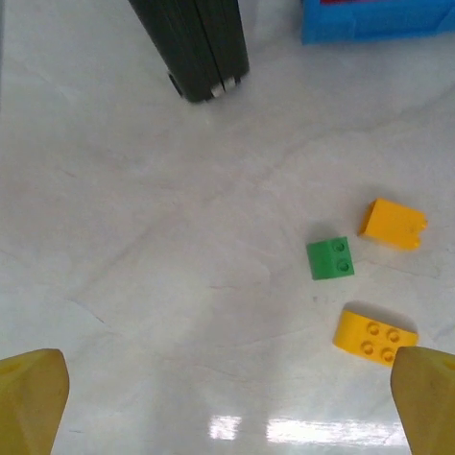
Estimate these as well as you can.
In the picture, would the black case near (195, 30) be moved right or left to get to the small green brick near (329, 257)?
Right
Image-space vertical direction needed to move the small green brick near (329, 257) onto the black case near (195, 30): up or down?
Up
